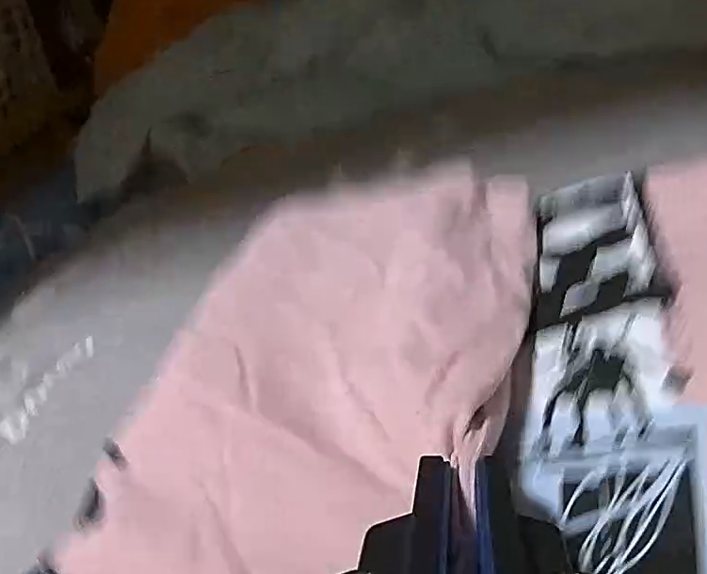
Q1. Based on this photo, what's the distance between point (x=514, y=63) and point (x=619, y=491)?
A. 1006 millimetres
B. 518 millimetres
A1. B. 518 millimetres

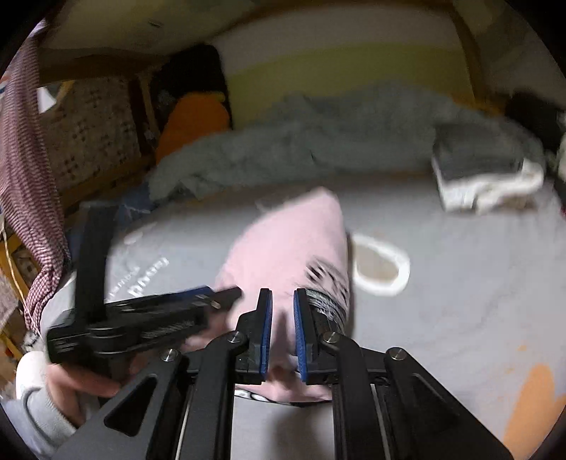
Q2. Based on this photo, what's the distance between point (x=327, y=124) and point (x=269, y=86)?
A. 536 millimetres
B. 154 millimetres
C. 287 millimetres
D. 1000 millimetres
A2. A. 536 millimetres

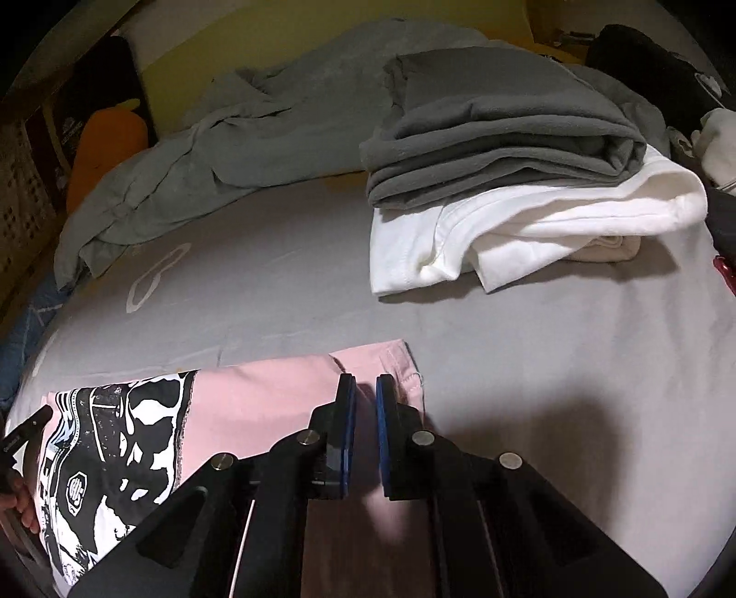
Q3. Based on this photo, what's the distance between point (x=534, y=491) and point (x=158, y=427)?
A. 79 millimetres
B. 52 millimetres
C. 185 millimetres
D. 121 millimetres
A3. C. 185 millimetres

